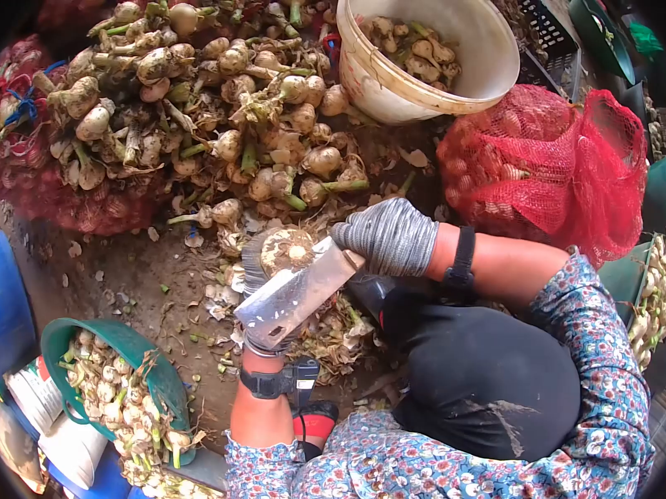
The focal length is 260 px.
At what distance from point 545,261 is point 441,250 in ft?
0.446

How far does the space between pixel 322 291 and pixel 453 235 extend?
0.166m

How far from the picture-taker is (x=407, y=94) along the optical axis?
25.0 centimetres

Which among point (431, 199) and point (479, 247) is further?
point (431, 199)

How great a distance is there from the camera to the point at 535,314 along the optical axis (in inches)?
8.69

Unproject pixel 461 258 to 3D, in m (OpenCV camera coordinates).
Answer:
(0.145, 0.010, 0.265)

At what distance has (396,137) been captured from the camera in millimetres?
473

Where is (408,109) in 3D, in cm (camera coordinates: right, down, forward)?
(11.2, -20.8, 32.6)

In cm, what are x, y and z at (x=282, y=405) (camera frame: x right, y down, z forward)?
(-6.7, 20.4, 28.6)

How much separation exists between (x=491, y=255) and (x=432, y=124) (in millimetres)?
351

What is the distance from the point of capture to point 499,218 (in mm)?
329

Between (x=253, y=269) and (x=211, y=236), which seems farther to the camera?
(x=211, y=236)

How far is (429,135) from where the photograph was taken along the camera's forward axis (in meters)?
0.475

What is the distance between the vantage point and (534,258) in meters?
0.229

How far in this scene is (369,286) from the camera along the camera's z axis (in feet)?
1.613

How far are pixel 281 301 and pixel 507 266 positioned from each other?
0.826ft

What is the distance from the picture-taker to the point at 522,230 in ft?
1.136

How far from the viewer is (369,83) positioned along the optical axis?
0.967ft

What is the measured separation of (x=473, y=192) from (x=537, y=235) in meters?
0.140

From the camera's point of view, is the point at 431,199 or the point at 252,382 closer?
the point at 252,382

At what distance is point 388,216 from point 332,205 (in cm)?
21.4
